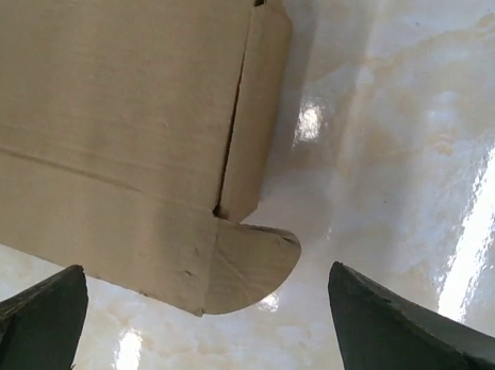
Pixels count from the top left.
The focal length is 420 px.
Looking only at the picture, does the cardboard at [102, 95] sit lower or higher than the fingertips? Higher.
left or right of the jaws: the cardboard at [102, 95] Left.
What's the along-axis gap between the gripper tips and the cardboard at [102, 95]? 76 millimeters.
